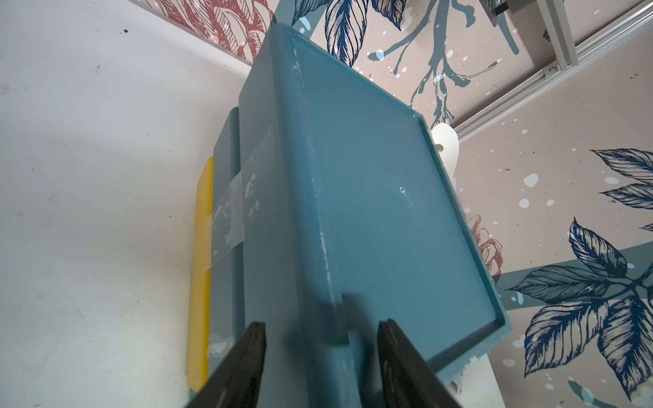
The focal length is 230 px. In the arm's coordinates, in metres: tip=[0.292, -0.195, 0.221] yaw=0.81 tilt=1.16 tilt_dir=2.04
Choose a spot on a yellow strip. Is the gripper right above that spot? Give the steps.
Yellow strip: pixel (194, 373)
Going straight down, the gripper lands at: (322, 328)
Offset right in the image ~ -0.007 m
Offset up in the image ~ -0.020 m
Image right, in the arm's axes = (cos(yaw), sin(yaw)) = (cos(0.81), sin(0.81)) = (0.689, 0.724)
Image up, in the arm's axes = (-sin(yaw), cos(yaw)) = (-0.724, 0.689)
Move = offset right * image right + offset up * image up = -0.007 * (0.689, 0.724) + (-0.020) * (-0.724, 0.689) = (0.010, -0.019) m
Goal = tip + move = (0.292, -0.195) + (0.010, -0.019) = (0.302, -0.214) m
Length of the move = sqrt(0.010**2 + (-0.019)**2) = 0.021 m
Lined up (within 0.02 m)? 0.021 >= 0.02, so no
